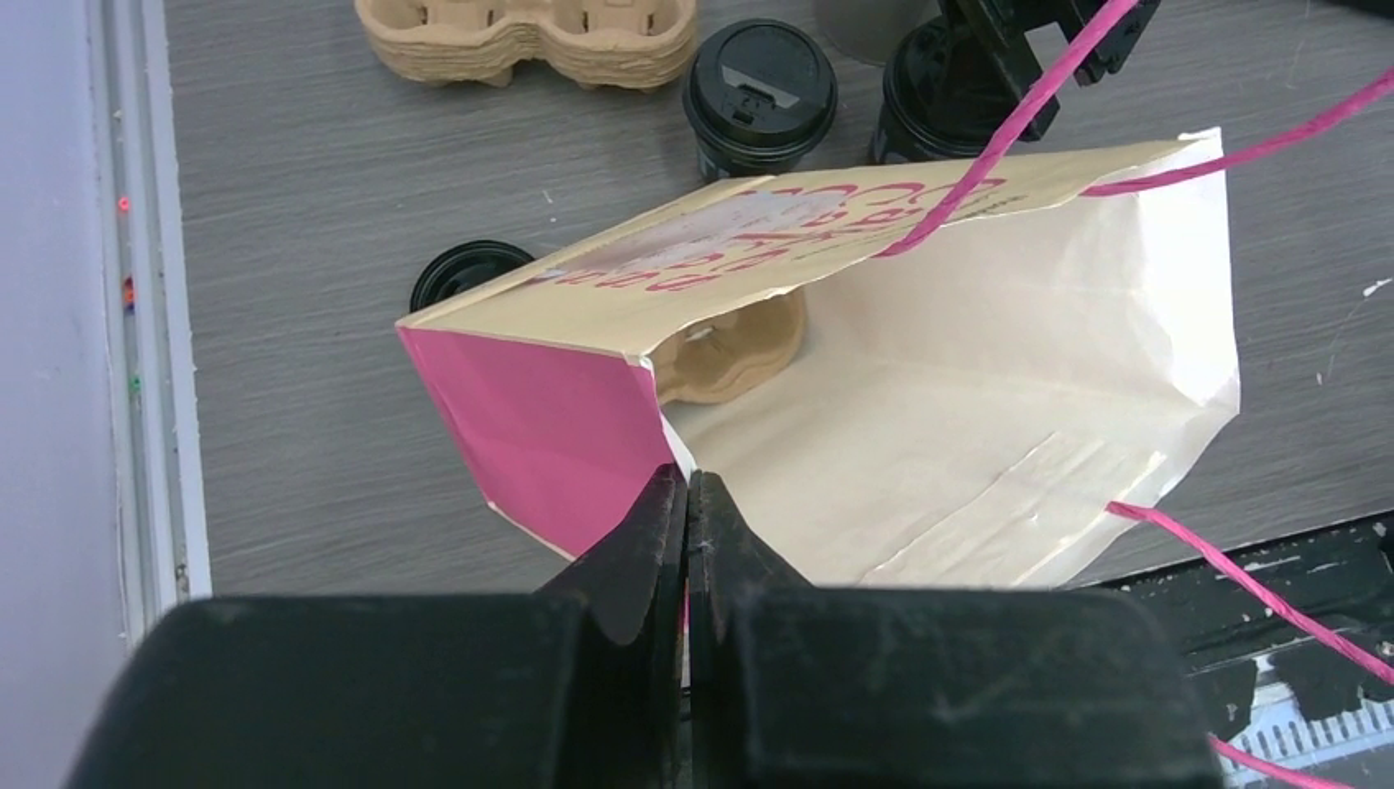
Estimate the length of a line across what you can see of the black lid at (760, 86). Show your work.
Actual span: about 8.4 cm
Edges: (691, 69), (834, 105)
Apparent span = sqrt((834 - 691)^2 + (105 - 69)^2) = 147 px
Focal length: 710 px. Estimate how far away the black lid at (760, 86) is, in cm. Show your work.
Depth = focal length * actual span / apparent span = 710 * 8.4 / 147 = 40.6 cm
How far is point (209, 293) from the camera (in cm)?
46.4
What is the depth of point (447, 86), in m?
0.505
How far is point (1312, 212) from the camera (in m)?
0.521
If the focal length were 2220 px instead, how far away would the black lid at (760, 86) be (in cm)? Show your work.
Depth = focal length * actual span / apparent span = 2220 * 8.4 / 147 = 126.9 cm
